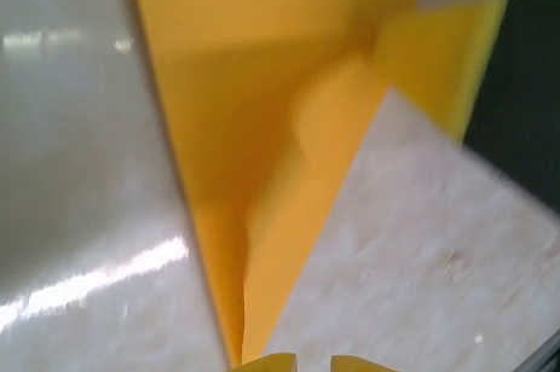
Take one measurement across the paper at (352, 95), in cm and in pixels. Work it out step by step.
Physical size ≈ 7.8 cm
Endpoints: (170, 139), (484, 64)
Size in the image = √((484 - 170)² + (139 - 64)²) = 323 px
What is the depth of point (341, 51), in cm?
14.9
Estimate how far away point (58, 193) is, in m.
0.11
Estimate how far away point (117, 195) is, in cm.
11.8
